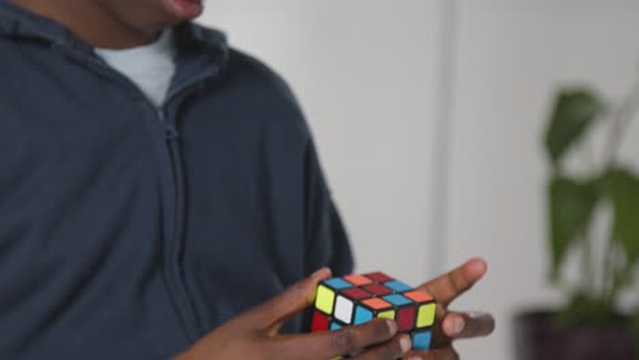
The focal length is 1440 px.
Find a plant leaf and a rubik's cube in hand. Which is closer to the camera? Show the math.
Plant leaf: pixel (568, 214), depth: about 197.0 cm
Rubik's cube in hand: pixel (374, 304), depth: about 94.9 cm
Compare the depths: 94.9 < 197.0
Closer to the camera: rubik's cube in hand
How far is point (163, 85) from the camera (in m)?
1.100
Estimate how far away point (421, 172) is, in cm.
232.8
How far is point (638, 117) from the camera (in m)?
2.317
